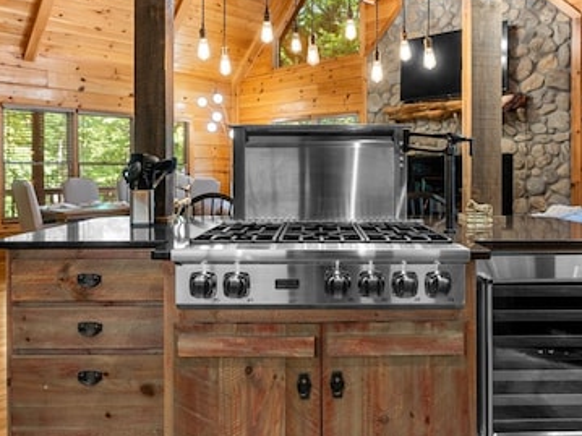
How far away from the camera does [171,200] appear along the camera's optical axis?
2.78 meters

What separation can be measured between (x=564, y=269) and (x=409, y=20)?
19.2ft

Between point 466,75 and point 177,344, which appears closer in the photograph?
point 177,344

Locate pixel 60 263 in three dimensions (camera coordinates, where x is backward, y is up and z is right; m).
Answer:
(-2.02, -0.16, -0.86)

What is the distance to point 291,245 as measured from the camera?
5.88ft

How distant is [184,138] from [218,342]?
798 cm

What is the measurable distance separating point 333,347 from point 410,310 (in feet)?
0.94

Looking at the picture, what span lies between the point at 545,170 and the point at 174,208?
4780 mm

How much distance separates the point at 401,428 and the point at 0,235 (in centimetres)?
686

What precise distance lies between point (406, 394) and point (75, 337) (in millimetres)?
1231

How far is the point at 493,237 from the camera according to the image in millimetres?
2020

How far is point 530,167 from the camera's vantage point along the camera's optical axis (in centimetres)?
595

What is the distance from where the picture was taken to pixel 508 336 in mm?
1996

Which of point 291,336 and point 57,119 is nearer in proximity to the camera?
point 291,336

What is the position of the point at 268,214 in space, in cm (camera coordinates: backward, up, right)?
(-243, 2, -10)

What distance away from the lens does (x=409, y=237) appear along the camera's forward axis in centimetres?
191

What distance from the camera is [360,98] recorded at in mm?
7829

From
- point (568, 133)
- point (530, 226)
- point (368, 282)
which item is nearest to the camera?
point (368, 282)

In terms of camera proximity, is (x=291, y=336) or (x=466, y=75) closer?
(x=291, y=336)

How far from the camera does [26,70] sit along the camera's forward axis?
709cm

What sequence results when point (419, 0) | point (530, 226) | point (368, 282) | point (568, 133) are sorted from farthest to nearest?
point (419, 0) → point (568, 133) → point (530, 226) → point (368, 282)

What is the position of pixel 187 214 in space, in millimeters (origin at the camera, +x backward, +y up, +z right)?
(-2506, 22, -489)

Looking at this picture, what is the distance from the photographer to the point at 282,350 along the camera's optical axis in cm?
178
